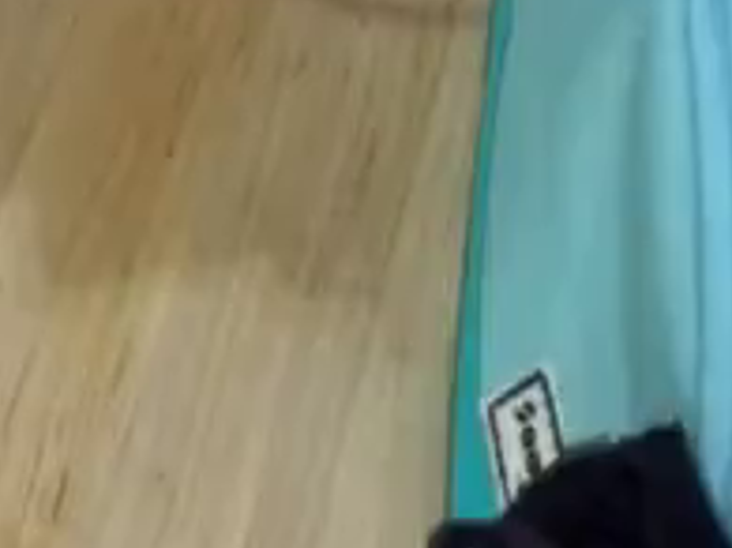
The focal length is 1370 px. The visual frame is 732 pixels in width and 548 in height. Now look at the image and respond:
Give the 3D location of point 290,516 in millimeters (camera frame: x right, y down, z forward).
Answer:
(-15, 50, 280)

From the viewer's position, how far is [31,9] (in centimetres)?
34.7

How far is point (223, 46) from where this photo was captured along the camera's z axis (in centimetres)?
34.0

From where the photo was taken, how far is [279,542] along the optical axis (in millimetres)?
277

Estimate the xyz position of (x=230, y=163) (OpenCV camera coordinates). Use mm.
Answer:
(-31, -26, 324)

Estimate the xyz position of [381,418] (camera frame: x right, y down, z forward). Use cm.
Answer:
(0.3, 3.1, 29.0)

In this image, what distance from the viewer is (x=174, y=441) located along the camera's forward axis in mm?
289

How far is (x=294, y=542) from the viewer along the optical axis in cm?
27.7

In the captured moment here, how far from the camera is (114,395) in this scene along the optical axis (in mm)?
295

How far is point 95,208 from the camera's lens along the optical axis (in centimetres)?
31.8

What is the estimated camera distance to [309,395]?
294mm

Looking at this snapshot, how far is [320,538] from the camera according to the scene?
10.93 inches
